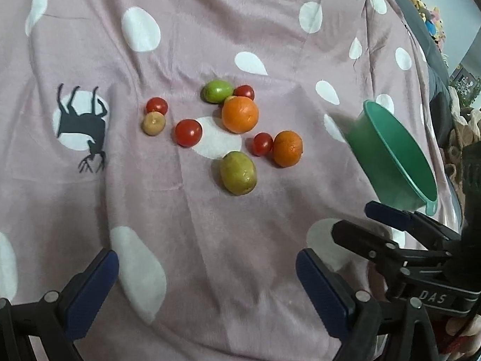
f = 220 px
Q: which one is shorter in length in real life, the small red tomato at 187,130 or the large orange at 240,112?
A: the small red tomato
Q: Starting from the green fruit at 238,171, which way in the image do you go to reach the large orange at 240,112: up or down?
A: up
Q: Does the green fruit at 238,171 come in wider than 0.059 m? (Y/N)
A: N
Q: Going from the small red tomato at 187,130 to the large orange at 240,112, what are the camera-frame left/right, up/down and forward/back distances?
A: 0.058 m to the right, 0.026 m up, 0.015 m forward
